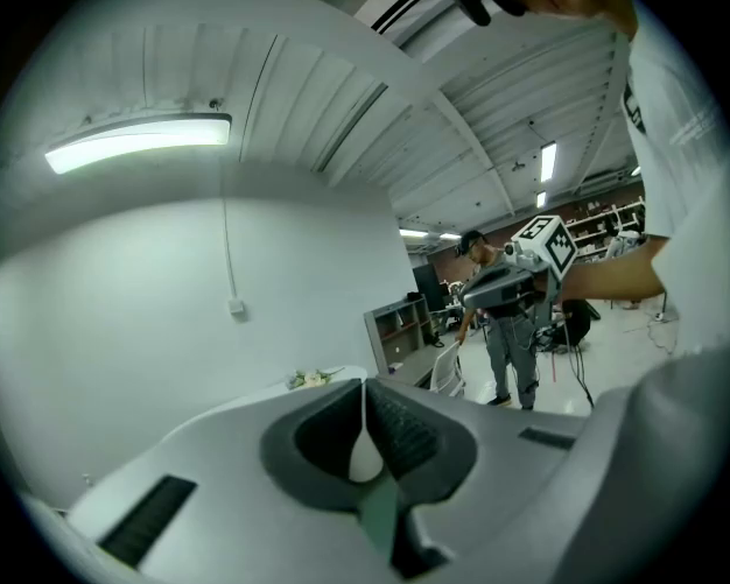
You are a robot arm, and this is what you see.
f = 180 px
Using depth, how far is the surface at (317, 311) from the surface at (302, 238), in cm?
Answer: about 63.2 cm
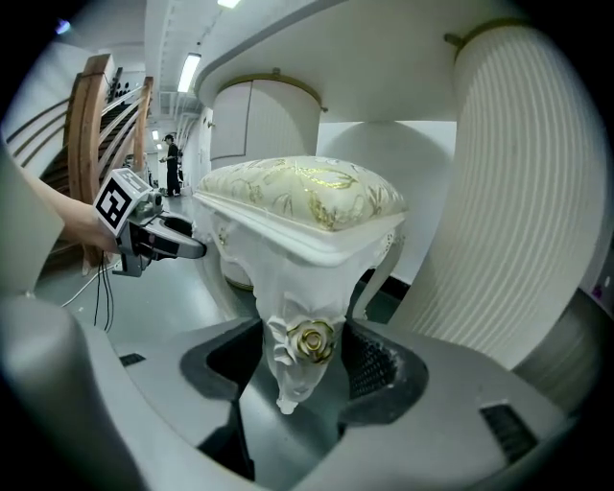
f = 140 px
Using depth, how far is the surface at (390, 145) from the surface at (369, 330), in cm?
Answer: about 69.0 cm
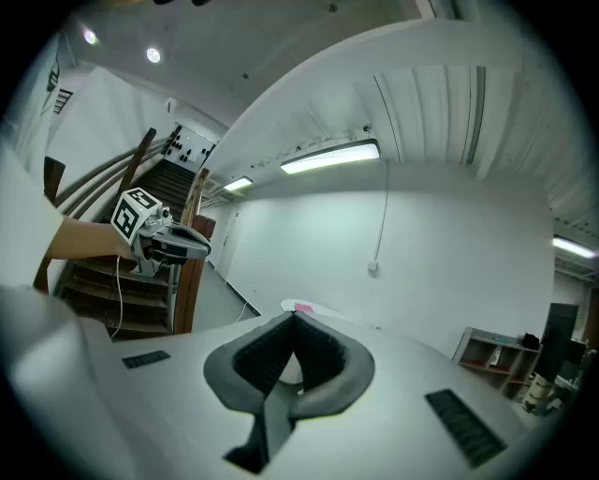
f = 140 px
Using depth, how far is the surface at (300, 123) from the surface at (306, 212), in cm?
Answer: about 119.3 cm
